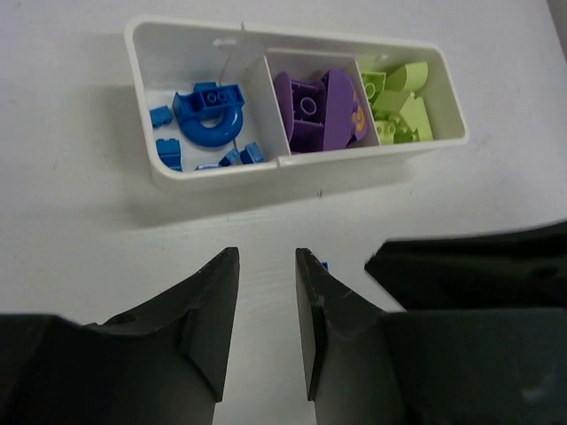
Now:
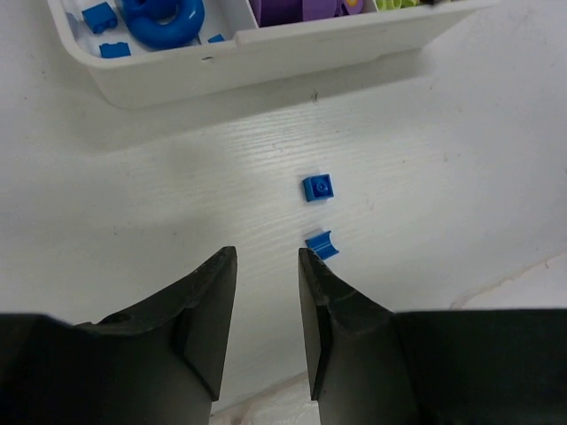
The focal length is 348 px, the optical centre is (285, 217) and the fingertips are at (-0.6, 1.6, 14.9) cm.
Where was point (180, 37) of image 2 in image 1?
[221, 140]
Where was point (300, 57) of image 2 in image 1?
[316, 168]
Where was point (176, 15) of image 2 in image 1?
[220, 121]
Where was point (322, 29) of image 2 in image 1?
[338, 158]
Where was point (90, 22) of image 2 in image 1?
[153, 120]
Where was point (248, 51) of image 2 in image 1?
[282, 169]
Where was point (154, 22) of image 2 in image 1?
[201, 124]
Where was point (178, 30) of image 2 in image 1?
[220, 134]
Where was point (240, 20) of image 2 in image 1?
[273, 138]
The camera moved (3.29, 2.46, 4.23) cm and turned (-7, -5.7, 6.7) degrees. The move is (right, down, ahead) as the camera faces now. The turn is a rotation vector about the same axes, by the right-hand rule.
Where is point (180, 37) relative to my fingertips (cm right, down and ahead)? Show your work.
Same point in image 1: (221, 140)
Lens distortion: small
With the camera's turn undone = (221, 140) rotated by (7, 5.7, -6.7) degrees = (243, 102)
Shift in y = 102 - 37 = 65 px
Pixels from centre = 102 - 217 = -115 px
Depth = (focal length * move down - pixels from centre * move ahead) / shift = (348 * 2.46 - (-115) * 4.23) / 65 = (856.08 - (-486.45)) / 65 = 1342.53 / 65 = 20.7 cm
Right of the camera ≈ -6.3 cm
Down from the camera ≈ -10.9 cm
From the fingertips = (right, down, depth) - fingertips = (-6.3, -10.9, 20.7) - (-0.6, 1.6, 14.9) = (-5.7, -12.5, 5.8) cm
Would closing now pinch that exact spot? no
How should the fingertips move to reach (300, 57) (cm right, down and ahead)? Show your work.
Same point in image 1: (316, 168)
Lens distortion: small
With the camera's turn undone = (316, 168) rotated by (7, 5.7, -6.7) degrees = (344, 117)
Shift in y = 117 - 57 = 60 px
Pixels from centre = 117 - 217 = -100 px
Depth = (focal length * move down - pixels from centre * move ahead) / shift = (348 * 2.46 - (-100) * 4.23) / 60 = (856.08 - (-423)) / 60 = 1279.08 / 60 = 21.3 cm
Right of the camera = (x - centre x) * depth / focal length = (300 - 285) * 21.3 / 348 = 0.9 cm
Down from the camera = (y - centre y) * depth / focal length = (57 - 217) * 21.3 / 348 = -9.8 cm
From the fingertips = (right, down, depth) - fingertips = (0.9, -9.8, 21.3) - (-0.6, 1.6, 14.9) = (1.5, -11.4, 6.4) cm
Would closing now pinch that exact spot? no
